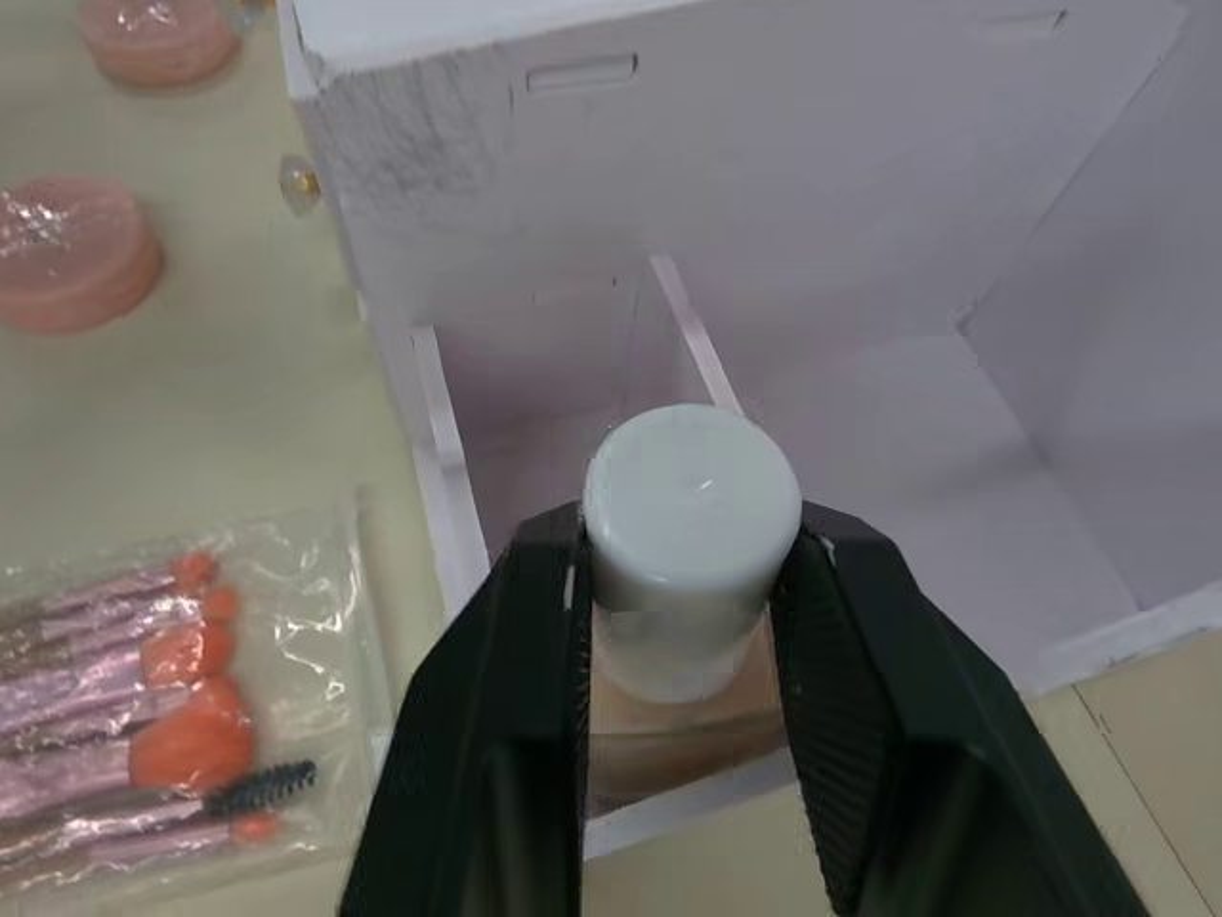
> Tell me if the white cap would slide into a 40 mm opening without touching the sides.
Yes
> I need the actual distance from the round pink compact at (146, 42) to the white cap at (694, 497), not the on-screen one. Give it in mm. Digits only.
328
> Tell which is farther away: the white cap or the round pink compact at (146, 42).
round pink compact
